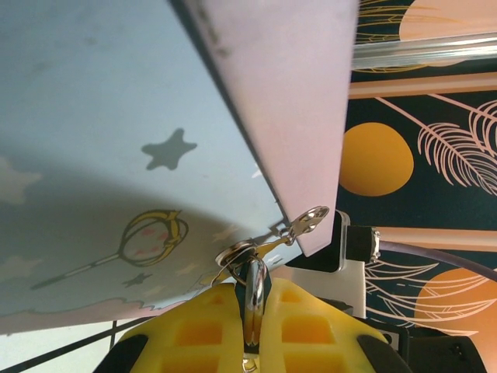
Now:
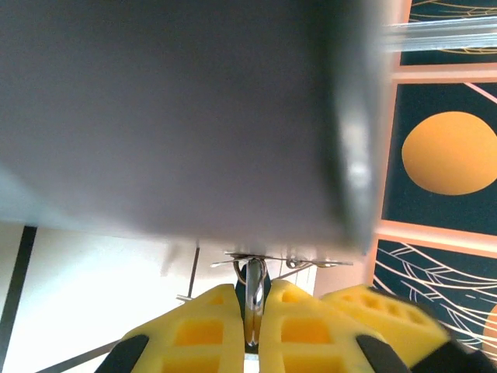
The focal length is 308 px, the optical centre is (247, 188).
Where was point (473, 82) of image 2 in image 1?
[382, 97]
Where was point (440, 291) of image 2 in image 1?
[376, 283]
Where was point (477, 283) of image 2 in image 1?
[404, 272]
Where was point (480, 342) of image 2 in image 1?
[412, 324]
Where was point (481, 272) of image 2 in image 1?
[406, 261]
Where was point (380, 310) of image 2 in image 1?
hidden
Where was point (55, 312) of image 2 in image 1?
out of view
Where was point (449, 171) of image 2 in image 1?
[372, 175]
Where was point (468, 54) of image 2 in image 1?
[375, 73]
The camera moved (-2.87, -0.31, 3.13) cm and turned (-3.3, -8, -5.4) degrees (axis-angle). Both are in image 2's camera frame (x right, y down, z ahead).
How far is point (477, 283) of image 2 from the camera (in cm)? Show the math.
In image 1: (404, 272)
Lens distortion: small
Corrected for the turn = (404, 272) rotated by (3.3, 8, 5.4) degrees = (451, 277)
Parallax in x = 451 - 477 = -26 px
Pixels from centre = 451 - 247 = 204 px
Depth = (focal length * move right - pixels from centre * move ahead) / parallax = (308 * (-2.87) - 204 * 3.13) / (-26) = (-883.96 - 638.52) / (-26) = -1522.48 / (-26) = 58.6 cm
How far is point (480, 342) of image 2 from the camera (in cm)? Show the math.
In image 1: (412, 324)
Lens distortion: small
Corrected for the turn = (412, 324) rotated by (3.3, 8, 5.4) degrees = (453, 332)
Parallax in x = 453 - 480 = -27 px
Pixels from centre = 453 - 247 = 206 px
Depth = (focal length * move right - pixels from centre * move ahead) / parallax = (308 * (-2.87) - 206 * 3.13) / (-27) = (-883.96 - 644.78) / (-27) = -1528.74 / (-27) = 56.6 cm
